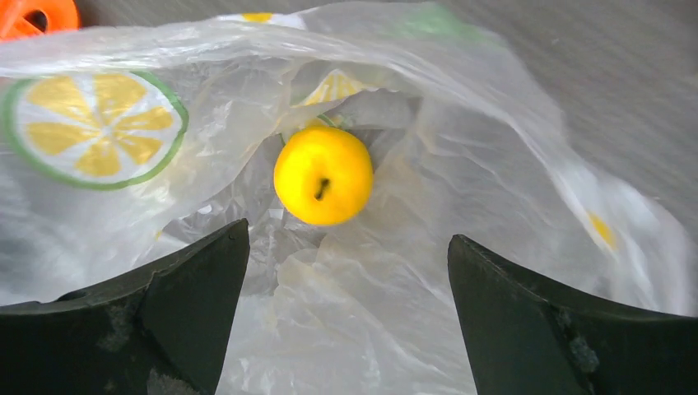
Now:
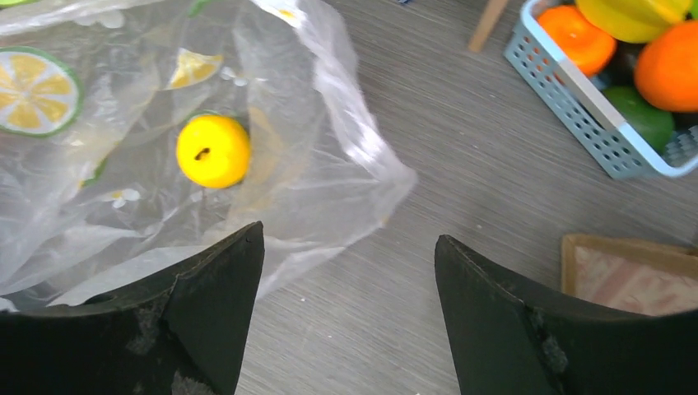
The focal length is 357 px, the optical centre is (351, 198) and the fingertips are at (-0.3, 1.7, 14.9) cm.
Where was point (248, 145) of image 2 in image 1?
[371, 176]
